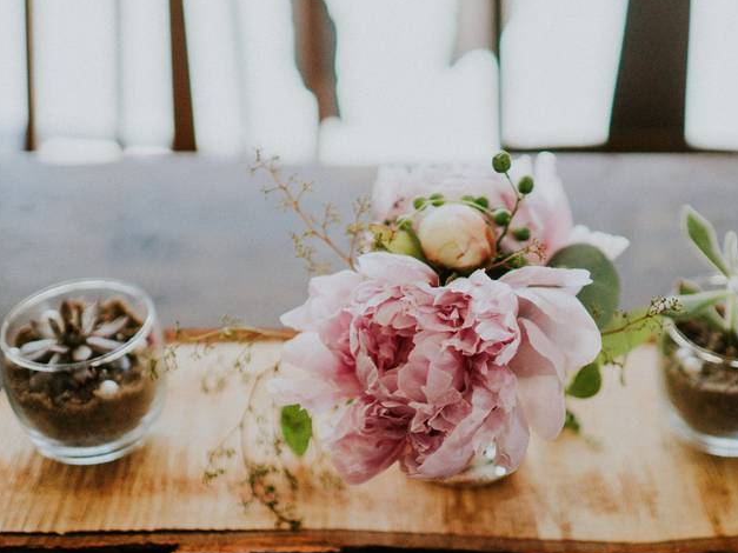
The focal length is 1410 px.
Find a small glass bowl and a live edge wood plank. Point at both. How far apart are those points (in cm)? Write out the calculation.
Small glass bowl: pixel (87, 385), depth ≈ 64.7 cm
Live edge wood plank: pixel (419, 514), depth ≈ 65.2 cm
Offset across the image ≈ 16.4 cm
Depth offset = 65.2 - 64.7 = 0.5 cm
Straight-line distance = √(offset across the image² + depth offset²) = √(16.4² + 0.5²) = 16.4 cm
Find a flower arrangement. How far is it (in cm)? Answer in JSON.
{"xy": [447, 321], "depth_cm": 55.0}
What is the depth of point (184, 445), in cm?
69.2
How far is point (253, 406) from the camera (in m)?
0.712
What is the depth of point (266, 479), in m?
0.671
